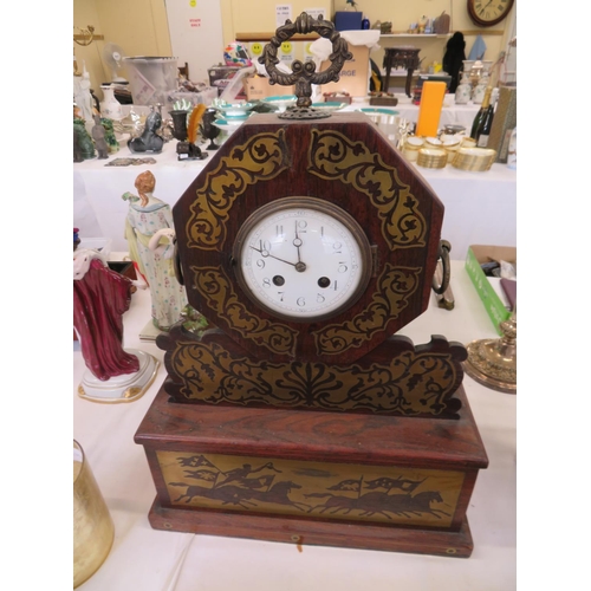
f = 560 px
**Question:** How far away from the viewer does point (306, 277) sit? Use millimeters.
**Answer:** 498 mm

**Question:** How far apart, point to point, are the wooden clock case at (312, 380) and the porcelain figurine of lady at (157, 257)? Use millimeters.
**Answer:** 279 mm

**Question:** What's the camera depth reading for the wooden clock case at (312, 380)? Use millimeters.
**Answer:** 550 mm

